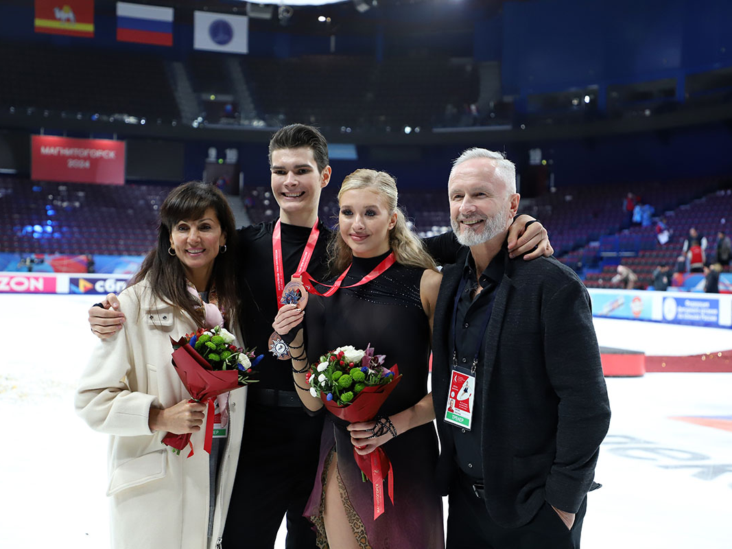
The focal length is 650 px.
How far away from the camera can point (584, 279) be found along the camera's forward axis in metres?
19.7

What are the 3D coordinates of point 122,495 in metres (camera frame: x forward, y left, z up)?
(2.02, 0.76, -0.69)

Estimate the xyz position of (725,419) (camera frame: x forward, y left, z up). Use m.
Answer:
(6.10, -3.38, -1.37)

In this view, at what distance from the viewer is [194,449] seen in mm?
2075

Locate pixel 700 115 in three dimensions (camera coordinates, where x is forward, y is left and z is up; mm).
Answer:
(21142, -10908, 5186)

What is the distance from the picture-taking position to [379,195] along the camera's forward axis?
7.17 feet

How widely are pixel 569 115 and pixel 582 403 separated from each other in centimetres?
2441

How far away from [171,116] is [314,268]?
87.1 feet

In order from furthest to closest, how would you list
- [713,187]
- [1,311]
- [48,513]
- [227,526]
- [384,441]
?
[713,187] → [1,311] → [48,513] → [227,526] → [384,441]

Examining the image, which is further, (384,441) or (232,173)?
(232,173)

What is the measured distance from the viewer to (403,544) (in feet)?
6.83

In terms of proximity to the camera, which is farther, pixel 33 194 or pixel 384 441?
pixel 33 194

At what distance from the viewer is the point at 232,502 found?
236 cm

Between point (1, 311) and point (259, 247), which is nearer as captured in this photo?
point (259, 247)

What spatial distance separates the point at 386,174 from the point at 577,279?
800 millimetres

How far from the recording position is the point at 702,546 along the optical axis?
11.0 ft

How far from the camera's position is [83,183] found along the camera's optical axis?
25748 mm

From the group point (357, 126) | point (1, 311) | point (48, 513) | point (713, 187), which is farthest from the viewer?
point (357, 126)

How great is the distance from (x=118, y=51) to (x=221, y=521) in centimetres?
2936

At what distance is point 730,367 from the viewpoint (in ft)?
29.4

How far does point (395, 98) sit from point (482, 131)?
17.4 feet

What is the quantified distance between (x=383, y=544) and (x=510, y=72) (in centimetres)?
2632

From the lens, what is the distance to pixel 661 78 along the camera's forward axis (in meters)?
23.0
